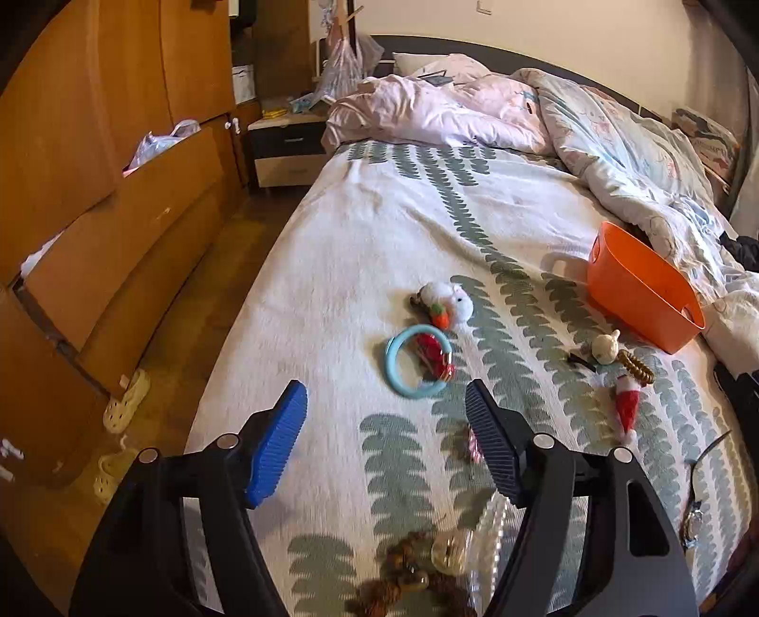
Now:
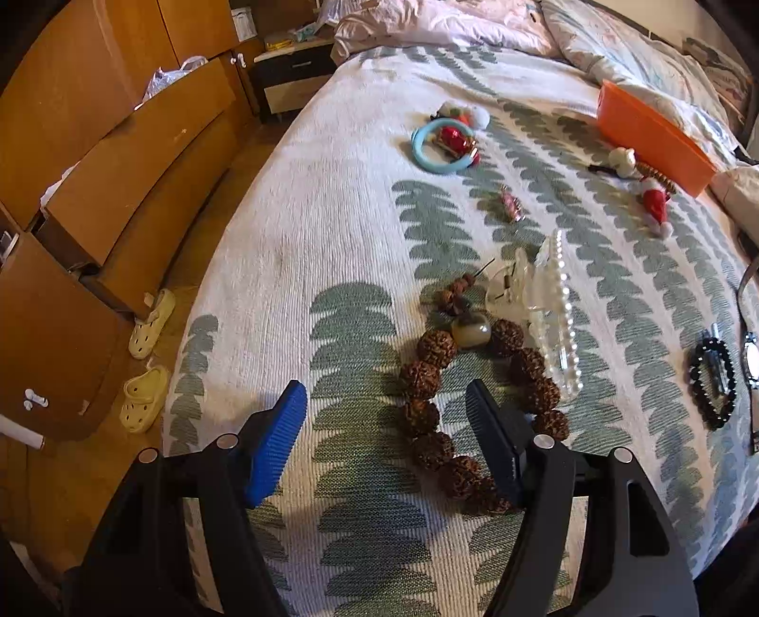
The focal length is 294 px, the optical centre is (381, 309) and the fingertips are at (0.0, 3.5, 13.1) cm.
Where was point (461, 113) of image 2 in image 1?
[443, 311]
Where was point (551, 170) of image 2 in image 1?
[527, 377]
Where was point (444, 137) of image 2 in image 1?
[420, 342]
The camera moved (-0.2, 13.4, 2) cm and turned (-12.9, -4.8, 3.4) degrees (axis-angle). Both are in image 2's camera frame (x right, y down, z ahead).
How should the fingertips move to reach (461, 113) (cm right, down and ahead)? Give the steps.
In image 1: (443, 311)
Lens distortion: too large to triangulate
Estimated depth ≈ 24.0 cm
Right of the camera ≈ 8.1 cm
Down from the camera ≈ -19.7 cm
Offset = (right, down, depth) - fingertips = (8.1, -19.7, 24.0) - (0.0, 3.5, 13.1) = (8.1, -23.2, 10.9) cm
Between the fingers? no
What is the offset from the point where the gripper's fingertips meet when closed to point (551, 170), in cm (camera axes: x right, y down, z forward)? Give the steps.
In image 1: (527, 377)
Lens distortion: too large to triangulate
Estimated depth ≈ 22.6 cm
Right of the camera ≈ 16.4 cm
Down from the camera ≈ -13.5 cm
Offset = (right, down, depth) - fingertips = (16.4, -13.5, 22.6) - (0.0, 3.5, 13.1) = (16.4, -17.0, 9.5) cm
Between the fingers? no
